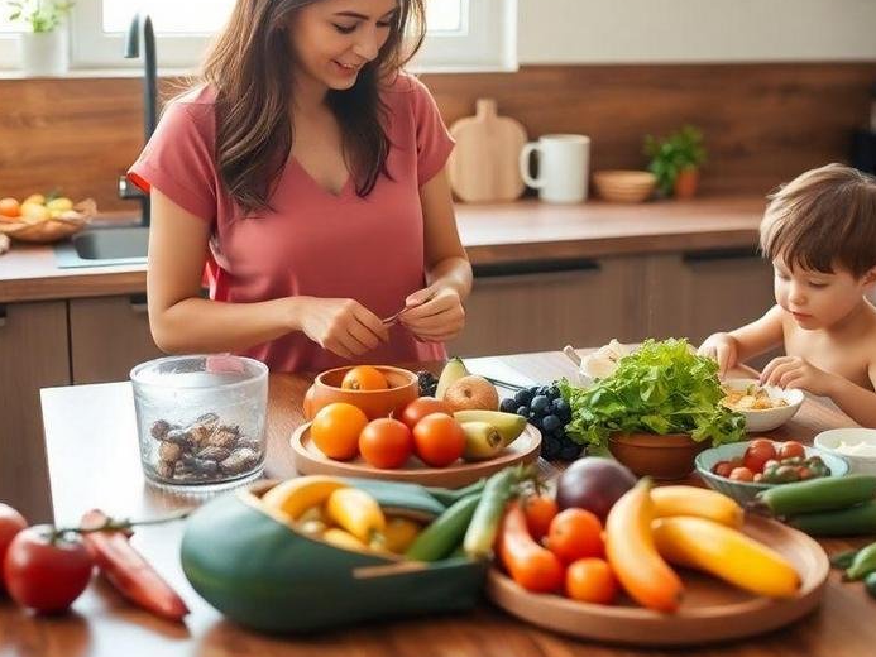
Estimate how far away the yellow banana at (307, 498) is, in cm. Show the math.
Opposite edges: (271, 513), (333, 477)
Actual span ≈ 7.0 cm
Span in pixels = √((333 - 271)² + (513 - 477)²) = 72 px
Focal length ≈ 1510 px
Distance from the camera = focal length × actual span / span in pixels = 1510 × 7.0 / 72 = 146.8 cm
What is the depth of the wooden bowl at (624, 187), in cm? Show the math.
Opposite edges: (592, 187), (656, 187)
Actual span ≈ 16.4 cm
Span in pixels = 656 - 592 = 64 px
Distance from the camera = focal length × actual span / span in pixels = 1510 × 16.4 / 64 = 386.9 cm
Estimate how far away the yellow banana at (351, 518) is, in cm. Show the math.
Opposite edges: (329, 495), (384, 529)
Actual span ≈ 6.2 cm
Span in pixels = √((384 - 329)² + (529 - 495)²) = 65 px
Distance from the camera = focal length × actual span / span in pixels = 1510 × 6.2 / 65 = 144.0 cm
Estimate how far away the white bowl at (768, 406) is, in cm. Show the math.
Opposite edges: (722, 385), (802, 404)
Actual span ≈ 10.9 cm
Span in pixels = √((802 - 722)² + (404 - 385)²) = 82 px
Distance from the camera = focal length × actual span / span in pixels = 1510 × 10.9 / 82 = 200.7 cm
